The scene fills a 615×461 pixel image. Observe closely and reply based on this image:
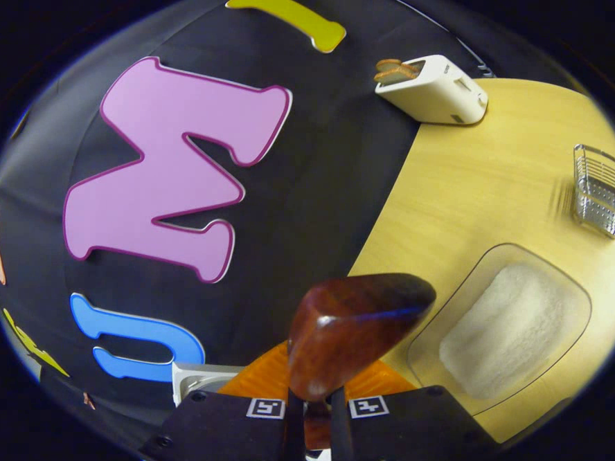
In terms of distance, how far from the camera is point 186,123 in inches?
9.27

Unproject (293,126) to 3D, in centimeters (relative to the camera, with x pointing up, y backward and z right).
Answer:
(19.5, -33.0, -2.2)

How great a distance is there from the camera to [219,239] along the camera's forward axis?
32.6cm

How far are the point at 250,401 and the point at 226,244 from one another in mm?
300

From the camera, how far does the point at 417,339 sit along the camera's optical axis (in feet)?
1.080

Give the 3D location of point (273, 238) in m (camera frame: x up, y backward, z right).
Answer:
(-0.016, -0.390, -0.059)

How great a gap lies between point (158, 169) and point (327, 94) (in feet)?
1.037

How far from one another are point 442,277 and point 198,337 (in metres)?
0.497

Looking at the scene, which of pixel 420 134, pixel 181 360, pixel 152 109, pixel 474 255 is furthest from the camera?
pixel 420 134

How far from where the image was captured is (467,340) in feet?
0.752

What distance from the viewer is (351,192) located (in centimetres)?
44.9

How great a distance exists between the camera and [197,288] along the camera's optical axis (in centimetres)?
34.1

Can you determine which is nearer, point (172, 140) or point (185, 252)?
point (172, 140)

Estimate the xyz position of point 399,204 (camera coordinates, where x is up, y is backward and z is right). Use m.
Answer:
(0.072, -0.494, 0.218)

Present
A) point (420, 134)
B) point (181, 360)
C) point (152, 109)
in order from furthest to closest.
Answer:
point (420, 134) > point (181, 360) > point (152, 109)

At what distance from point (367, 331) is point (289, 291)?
1.419ft

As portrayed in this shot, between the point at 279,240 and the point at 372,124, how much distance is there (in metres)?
0.336

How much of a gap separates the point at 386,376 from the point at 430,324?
321 mm

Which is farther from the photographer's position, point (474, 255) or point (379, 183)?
point (379, 183)

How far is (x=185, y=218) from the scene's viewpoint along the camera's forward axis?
286mm

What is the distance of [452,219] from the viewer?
355 millimetres

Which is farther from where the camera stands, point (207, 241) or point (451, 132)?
point (451, 132)

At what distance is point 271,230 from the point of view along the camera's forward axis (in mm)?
381
